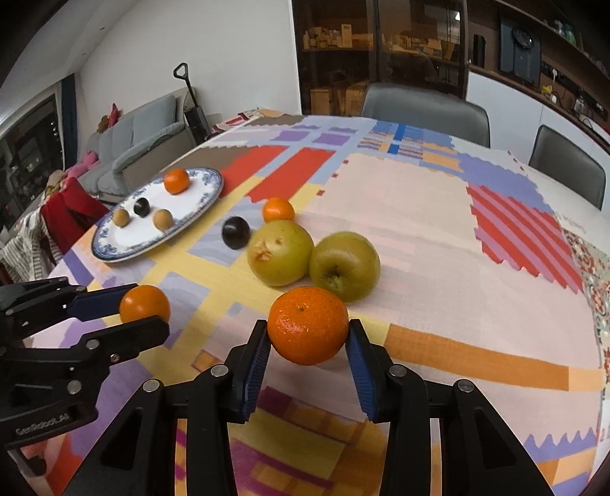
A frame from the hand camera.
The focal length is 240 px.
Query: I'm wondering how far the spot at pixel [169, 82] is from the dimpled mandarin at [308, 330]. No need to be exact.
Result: 103 in
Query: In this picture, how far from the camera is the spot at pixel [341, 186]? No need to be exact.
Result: 11 in
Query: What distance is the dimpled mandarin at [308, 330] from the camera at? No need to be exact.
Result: 4 in
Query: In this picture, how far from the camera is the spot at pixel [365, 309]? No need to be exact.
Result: 6 in
